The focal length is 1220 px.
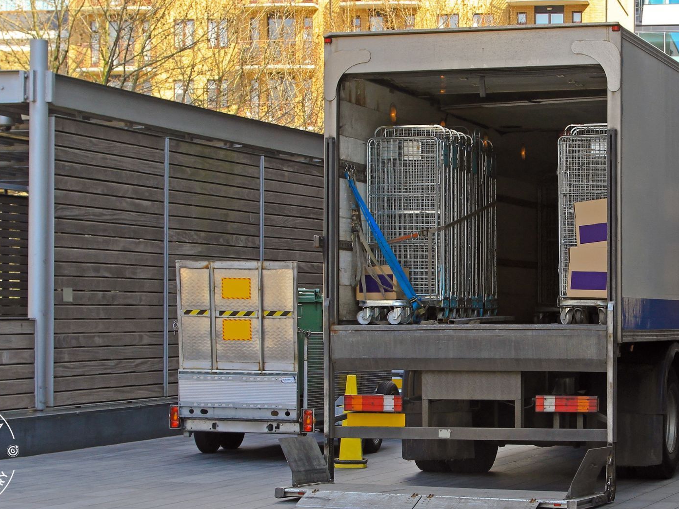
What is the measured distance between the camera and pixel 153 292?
48.3 feet

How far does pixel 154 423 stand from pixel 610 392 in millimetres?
6874

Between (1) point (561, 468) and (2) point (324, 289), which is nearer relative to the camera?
(2) point (324, 289)

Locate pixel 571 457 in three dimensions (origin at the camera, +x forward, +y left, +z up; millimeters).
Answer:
(12352, -2366, -2063)

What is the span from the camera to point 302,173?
17202 millimetres

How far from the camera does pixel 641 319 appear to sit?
9255 mm

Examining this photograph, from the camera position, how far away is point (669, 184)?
10031 millimetres

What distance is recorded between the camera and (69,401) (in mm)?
13294

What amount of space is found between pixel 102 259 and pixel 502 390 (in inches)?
248

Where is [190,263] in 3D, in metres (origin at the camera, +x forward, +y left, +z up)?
(12.11, 1.48, -0.08)

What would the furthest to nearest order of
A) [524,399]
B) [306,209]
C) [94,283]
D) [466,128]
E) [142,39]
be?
1. [142,39]
2. [306,209]
3. [94,283]
4. [466,128]
5. [524,399]

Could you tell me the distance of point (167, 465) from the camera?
1183 centimetres

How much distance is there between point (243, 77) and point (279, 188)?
13776 mm

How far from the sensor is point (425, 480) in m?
10.6

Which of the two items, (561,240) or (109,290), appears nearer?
(561,240)

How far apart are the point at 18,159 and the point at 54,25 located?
1077 cm

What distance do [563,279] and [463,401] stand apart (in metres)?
1.25

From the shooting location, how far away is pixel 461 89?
10.6 meters

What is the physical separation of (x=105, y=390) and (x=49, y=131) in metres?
2.98

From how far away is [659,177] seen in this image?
9.72 metres

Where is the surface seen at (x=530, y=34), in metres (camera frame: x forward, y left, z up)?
(9.01, -1.42, 1.63)

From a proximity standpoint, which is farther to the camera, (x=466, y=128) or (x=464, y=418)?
(x=466, y=128)

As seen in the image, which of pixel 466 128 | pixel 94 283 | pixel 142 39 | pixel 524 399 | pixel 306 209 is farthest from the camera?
pixel 142 39
